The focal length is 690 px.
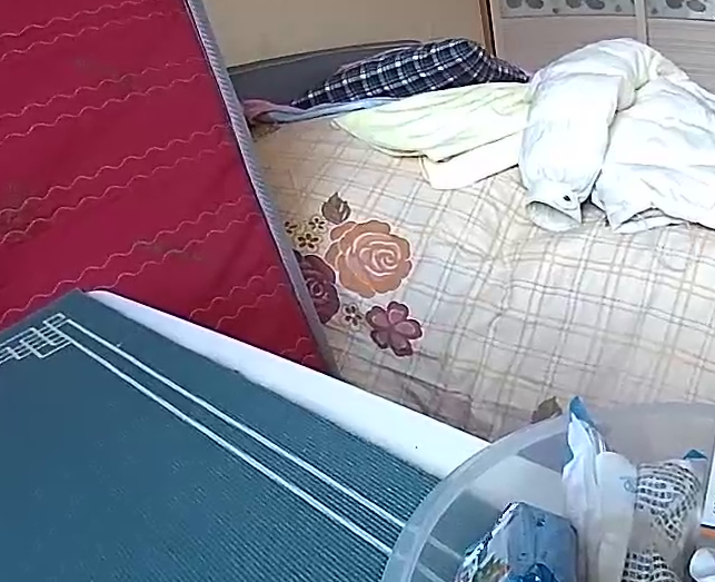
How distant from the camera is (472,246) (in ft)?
3.281

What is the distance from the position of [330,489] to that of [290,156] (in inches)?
37.06

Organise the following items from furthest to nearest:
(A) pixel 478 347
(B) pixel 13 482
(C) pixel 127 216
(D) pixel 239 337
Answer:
(A) pixel 478 347 > (D) pixel 239 337 > (C) pixel 127 216 > (B) pixel 13 482

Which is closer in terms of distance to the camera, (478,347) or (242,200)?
(242,200)

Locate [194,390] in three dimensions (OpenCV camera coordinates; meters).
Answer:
(-0.097, 0.056, 0.399)

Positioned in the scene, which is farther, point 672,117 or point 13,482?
point 672,117

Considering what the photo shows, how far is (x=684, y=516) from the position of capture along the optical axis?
0.201 metres

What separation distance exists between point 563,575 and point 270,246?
736 millimetres

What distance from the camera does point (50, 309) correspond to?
0.569m

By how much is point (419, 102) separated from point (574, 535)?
40.86 inches

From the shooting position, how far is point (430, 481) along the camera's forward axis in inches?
11.54

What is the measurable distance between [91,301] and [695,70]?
332.5 centimetres

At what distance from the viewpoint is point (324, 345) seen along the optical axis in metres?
0.902

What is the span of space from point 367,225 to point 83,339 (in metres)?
0.597

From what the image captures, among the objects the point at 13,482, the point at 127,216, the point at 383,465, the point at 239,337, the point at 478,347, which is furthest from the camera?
the point at 478,347

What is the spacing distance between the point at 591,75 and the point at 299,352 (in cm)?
62.7

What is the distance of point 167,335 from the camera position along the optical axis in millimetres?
484

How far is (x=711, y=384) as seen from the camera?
0.806 metres

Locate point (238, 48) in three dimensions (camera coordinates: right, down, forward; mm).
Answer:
(-355, -761, 2004)

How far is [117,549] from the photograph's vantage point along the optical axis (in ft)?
0.916

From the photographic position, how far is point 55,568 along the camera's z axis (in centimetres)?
27.3

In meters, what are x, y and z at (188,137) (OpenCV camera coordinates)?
(-0.201, -0.196, 0.814)
